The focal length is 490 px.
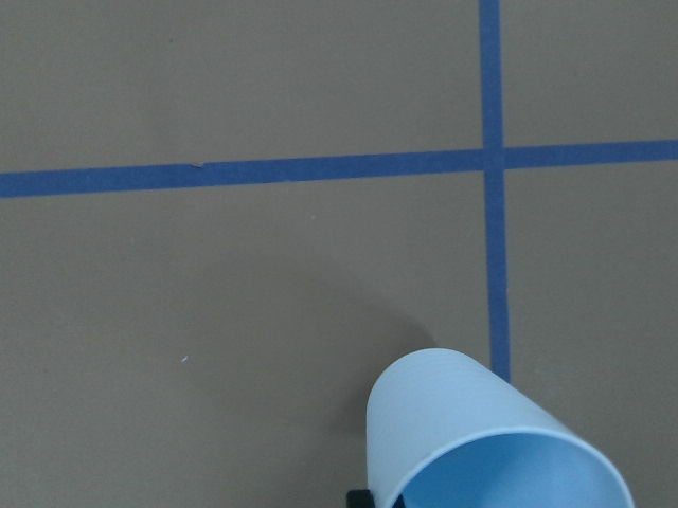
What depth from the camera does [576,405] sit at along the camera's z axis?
9.92 inches

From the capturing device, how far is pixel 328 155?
22.0cm

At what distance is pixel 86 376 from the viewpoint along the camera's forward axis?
21.3 cm

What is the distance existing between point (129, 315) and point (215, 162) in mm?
76

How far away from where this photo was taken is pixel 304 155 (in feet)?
0.717

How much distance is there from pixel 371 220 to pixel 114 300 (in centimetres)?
11.8

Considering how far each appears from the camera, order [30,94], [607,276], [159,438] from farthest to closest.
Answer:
[607,276], [159,438], [30,94]

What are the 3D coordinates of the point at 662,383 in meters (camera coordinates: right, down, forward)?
(0.172, 0.068, 0.259)

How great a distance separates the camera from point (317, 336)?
22.7 cm

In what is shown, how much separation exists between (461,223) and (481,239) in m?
0.013

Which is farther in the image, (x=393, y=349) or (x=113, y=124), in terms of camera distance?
(x=393, y=349)

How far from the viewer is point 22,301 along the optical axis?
0.676 feet

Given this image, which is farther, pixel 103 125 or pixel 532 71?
pixel 532 71

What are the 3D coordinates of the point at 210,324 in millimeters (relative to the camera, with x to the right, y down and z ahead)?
(-57, 31, 219)

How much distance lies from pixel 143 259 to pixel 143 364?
46 millimetres

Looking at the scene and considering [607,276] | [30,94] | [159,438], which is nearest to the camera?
[30,94]

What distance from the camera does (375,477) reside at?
155 mm

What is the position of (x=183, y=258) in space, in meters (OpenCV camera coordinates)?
(-0.068, 0.001, 0.215)

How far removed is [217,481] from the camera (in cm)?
22.6

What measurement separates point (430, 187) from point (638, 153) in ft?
0.358

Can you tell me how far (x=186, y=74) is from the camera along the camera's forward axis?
0.682ft

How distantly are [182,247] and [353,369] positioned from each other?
0.315ft
